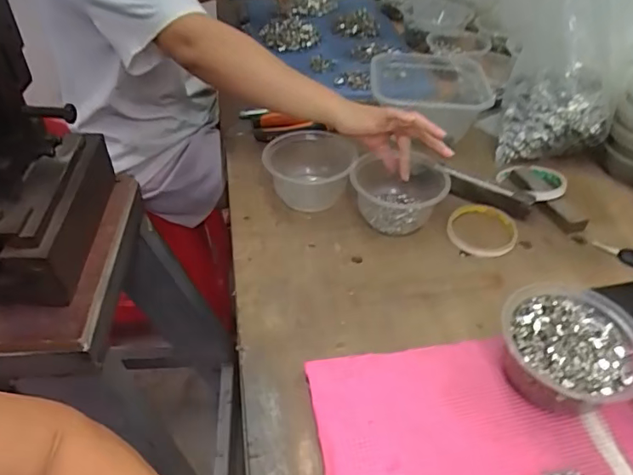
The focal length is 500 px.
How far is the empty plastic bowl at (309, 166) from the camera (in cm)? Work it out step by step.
Opposite edges: (261, 157), (357, 157)
Real size ≈ 12.4 cm
Size in pixels = 357 - 261 = 96 px
Depth = focal length * real size / size in pixels = 500 * 12.4 / 96 = 64.6 cm
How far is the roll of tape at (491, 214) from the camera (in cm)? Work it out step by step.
Opposite edges: (445, 230), (517, 230)
Real size ≈ 8.8 cm
Size in pixels = 517 - 445 = 72 px
Depth = focal length * real size / size in pixels = 500 * 8.8 / 72 = 61.1 cm
